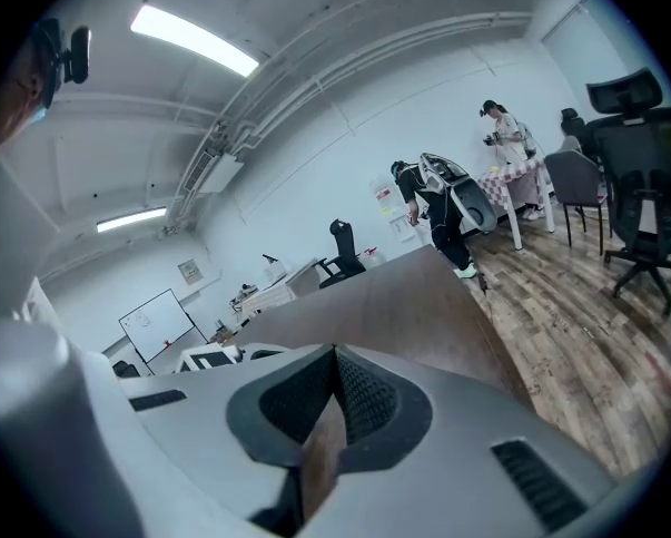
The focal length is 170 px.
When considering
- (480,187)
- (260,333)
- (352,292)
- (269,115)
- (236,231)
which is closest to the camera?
(352,292)

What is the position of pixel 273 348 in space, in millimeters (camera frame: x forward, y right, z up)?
(277, -111, -142)

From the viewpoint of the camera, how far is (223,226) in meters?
3.33

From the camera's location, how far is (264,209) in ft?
9.36

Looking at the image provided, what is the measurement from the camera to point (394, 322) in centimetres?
37.0

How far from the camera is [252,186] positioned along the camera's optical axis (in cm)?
276.5

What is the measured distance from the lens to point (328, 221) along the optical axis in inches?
99.60

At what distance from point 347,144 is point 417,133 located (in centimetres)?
96.4

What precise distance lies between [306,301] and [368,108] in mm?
2602

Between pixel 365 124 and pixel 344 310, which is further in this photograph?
pixel 365 124

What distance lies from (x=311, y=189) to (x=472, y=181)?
6.943 ft

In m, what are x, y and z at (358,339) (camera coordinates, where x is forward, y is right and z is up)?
(0.385, 0.056, -0.168)

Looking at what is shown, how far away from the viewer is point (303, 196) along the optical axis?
2.53 metres

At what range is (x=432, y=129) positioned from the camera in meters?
1.62

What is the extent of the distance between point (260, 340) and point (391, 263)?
0.66 metres

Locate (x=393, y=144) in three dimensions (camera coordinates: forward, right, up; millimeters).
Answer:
(1851, 766, 1645)

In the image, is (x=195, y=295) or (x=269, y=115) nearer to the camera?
(x=269, y=115)

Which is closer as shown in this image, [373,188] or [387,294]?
[387,294]

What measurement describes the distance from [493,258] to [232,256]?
4.57 m

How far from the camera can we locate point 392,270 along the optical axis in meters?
0.63

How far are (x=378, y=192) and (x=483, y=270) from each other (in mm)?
1527

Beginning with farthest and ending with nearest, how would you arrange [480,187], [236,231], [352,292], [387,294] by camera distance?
1. [236,231]
2. [480,187]
3. [352,292]
4. [387,294]

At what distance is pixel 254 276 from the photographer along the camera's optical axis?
3.50 meters
